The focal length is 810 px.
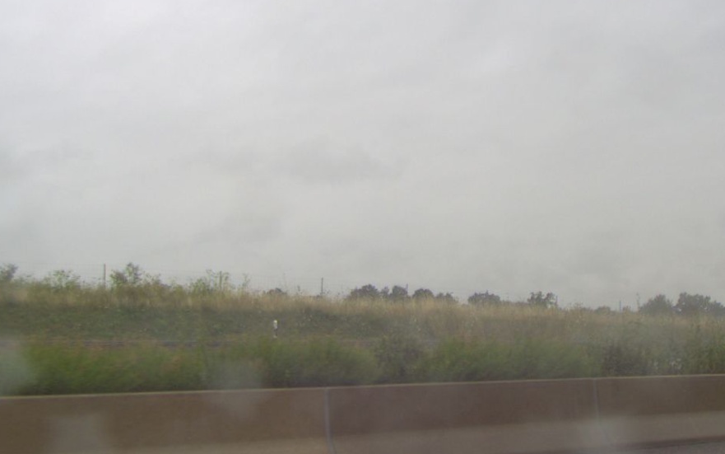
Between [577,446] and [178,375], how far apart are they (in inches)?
177

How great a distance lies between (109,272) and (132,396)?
2686 centimetres

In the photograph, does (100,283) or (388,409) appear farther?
(100,283)

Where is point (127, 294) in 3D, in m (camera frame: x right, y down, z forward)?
(-8.57, 2.40, 29.59)

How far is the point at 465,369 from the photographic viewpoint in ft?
28.6

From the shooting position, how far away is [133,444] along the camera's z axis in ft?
22.0

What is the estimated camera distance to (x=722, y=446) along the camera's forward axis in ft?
30.9

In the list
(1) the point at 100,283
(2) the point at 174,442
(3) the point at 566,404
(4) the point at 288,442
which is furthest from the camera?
(1) the point at 100,283

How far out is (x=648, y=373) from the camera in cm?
1039

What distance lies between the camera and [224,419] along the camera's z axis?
7113 mm

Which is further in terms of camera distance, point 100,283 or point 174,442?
point 100,283

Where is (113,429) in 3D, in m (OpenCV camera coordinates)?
(-2.05, 1.61, 6.60)

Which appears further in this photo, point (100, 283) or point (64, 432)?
point (100, 283)

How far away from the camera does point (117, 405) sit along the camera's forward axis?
6716 millimetres

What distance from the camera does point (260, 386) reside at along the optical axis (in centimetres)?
772

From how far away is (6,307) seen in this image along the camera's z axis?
27.1 meters

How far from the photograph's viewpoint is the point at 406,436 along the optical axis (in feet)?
26.2

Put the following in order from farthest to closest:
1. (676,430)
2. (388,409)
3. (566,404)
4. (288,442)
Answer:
(676,430) → (566,404) → (388,409) → (288,442)

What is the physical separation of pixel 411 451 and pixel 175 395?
239cm

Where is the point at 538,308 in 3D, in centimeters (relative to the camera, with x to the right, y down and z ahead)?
(847, 379, 3864)

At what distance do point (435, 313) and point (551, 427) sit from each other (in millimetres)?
26351

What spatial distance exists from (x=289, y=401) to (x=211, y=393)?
0.75m

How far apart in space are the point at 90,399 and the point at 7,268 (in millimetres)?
26264
